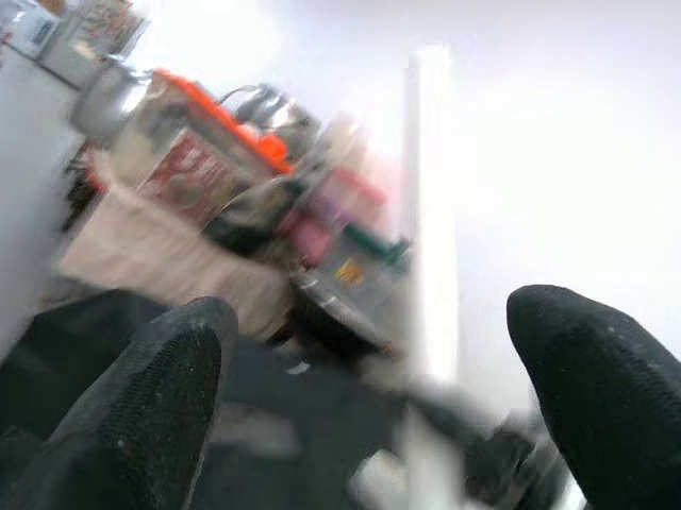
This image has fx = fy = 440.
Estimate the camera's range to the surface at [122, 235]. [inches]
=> 36.5 inches
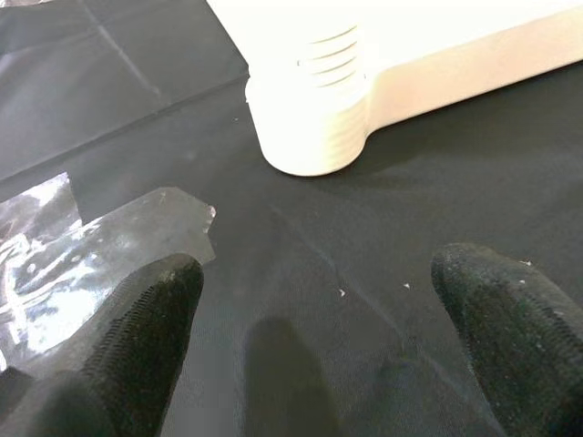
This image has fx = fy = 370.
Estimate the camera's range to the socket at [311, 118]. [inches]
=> 6.0 inches
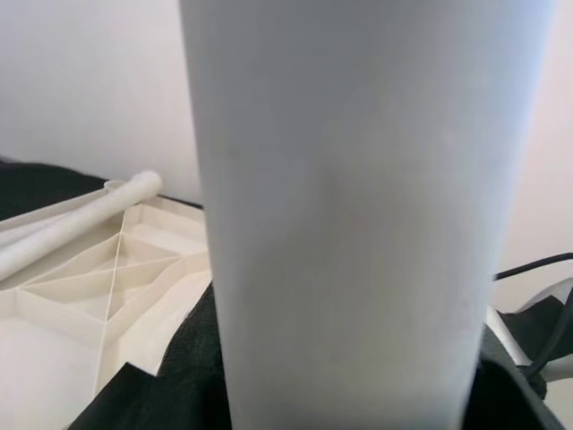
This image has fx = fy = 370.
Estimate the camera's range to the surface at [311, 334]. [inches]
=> 2.4 inches
